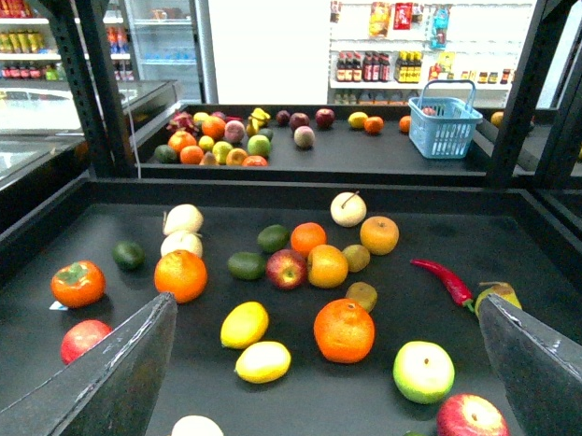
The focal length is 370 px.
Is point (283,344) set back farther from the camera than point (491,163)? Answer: no
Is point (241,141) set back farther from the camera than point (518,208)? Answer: yes
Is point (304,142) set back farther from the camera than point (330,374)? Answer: yes
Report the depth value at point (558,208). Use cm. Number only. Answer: 90.6
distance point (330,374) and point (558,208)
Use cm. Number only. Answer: 73.6
